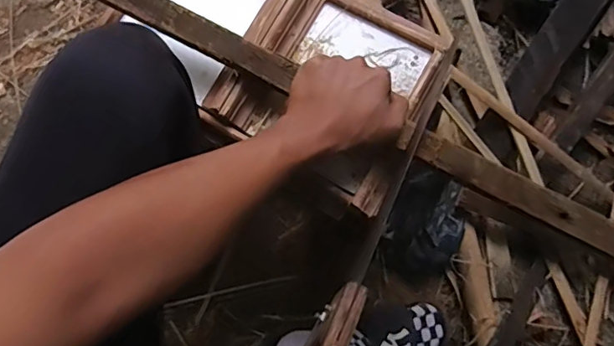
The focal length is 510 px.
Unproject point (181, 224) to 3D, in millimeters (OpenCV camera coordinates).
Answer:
(-85, 34, 341)

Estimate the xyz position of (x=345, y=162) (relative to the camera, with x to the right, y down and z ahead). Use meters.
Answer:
(0.039, -0.012, 0.532)

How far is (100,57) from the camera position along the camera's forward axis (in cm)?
37.7

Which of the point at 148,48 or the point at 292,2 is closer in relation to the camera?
the point at 148,48

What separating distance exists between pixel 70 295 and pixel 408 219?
0.560m

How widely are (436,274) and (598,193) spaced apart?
0.905ft

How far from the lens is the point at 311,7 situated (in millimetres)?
552

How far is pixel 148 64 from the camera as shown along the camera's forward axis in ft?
1.286

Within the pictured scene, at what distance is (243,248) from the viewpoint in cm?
83.9

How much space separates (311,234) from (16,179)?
511 mm

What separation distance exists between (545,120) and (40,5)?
896 mm

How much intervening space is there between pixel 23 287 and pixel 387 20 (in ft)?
1.428

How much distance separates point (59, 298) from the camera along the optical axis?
278mm

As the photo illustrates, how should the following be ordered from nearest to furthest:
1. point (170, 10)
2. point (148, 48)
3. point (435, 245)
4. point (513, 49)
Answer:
point (148, 48) < point (170, 10) < point (435, 245) < point (513, 49)

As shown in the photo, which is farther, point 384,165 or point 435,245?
point 435,245

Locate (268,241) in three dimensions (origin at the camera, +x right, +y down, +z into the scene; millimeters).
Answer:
(-65, 109, 834)

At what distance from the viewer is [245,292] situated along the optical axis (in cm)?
81.4

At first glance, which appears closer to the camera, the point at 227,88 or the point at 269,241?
the point at 227,88

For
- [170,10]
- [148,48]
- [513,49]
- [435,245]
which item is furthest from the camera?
[513,49]

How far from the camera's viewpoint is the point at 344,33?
554 millimetres

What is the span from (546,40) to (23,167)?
72.4 centimetres

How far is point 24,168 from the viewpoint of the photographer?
14.91 inches

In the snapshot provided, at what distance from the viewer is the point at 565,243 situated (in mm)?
818
